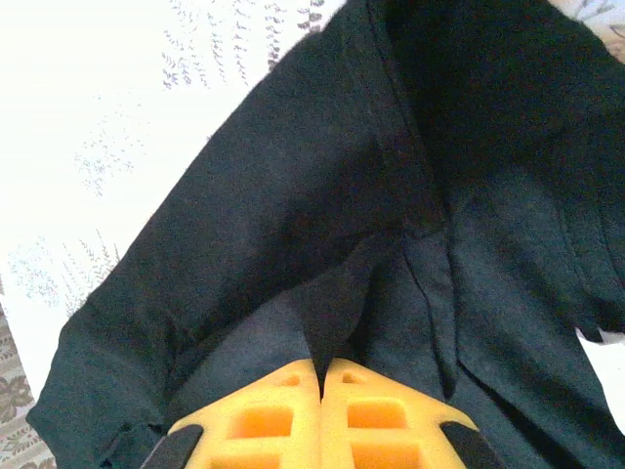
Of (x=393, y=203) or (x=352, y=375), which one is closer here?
(x=352, y=375)

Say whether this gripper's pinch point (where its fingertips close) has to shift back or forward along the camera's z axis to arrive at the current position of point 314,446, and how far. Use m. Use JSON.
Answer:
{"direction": "back", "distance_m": 0.036}

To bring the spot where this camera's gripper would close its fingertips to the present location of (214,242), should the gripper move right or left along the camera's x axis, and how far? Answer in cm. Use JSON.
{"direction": "left", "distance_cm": 5.5}

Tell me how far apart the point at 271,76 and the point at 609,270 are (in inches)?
5.44

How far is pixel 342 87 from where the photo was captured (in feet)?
0.466

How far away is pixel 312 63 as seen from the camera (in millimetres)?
147

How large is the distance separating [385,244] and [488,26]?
0.258 feet

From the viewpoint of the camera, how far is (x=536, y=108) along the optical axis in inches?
4.35

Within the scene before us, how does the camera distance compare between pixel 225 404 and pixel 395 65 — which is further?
pixel 395 65

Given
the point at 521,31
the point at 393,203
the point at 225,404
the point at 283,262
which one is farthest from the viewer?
the point at 283,262

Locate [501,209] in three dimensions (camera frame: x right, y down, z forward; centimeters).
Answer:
(6.1, -0.8, 12.4)

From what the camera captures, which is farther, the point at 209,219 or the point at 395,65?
the point at 209,219

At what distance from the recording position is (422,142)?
4.93 inches

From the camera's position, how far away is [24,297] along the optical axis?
445mm

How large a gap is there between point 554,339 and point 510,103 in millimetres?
76

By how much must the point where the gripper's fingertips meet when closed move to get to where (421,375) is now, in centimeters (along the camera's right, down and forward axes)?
(4.1, 2.0, 5.6)

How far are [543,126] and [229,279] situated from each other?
0.158 m

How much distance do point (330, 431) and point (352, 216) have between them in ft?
0.330

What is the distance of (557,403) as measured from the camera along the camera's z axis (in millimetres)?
125

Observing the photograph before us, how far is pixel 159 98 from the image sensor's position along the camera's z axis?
0.211m

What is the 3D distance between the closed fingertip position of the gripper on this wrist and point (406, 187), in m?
0.071

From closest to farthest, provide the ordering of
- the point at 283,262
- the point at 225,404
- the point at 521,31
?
the point at 225,404 → the point at 521,31 → the point at 283,262

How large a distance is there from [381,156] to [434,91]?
2.8 centimetres

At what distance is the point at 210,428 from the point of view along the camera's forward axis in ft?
0.203

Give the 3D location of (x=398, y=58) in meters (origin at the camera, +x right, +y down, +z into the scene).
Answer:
(0.029, -0.061, 0.131)

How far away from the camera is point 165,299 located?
244 millimetres

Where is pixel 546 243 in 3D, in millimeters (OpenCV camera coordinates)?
(72, 3, 118)
